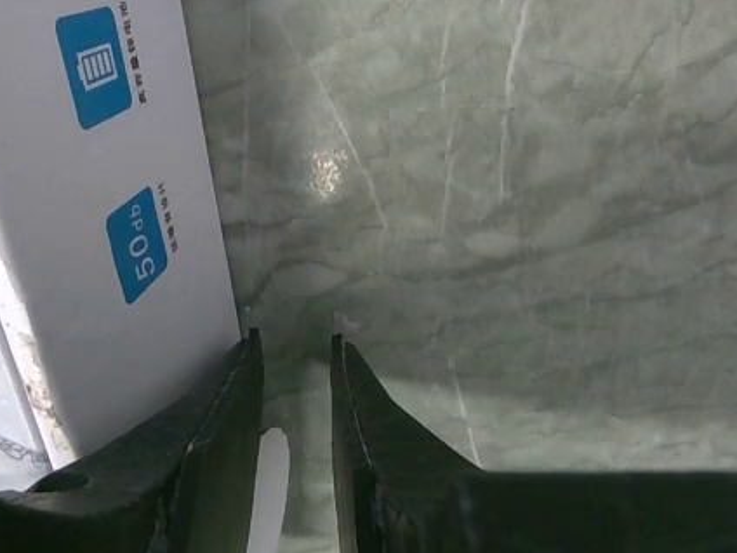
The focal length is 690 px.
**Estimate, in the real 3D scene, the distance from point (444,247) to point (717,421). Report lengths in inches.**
2.6 in.

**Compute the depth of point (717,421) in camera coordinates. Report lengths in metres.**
0.141 m.

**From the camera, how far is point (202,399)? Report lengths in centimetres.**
10.6 cm.

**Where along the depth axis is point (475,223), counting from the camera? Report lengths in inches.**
5.2 in.

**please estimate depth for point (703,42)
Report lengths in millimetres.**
110 mm.

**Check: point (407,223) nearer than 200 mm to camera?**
Yes.

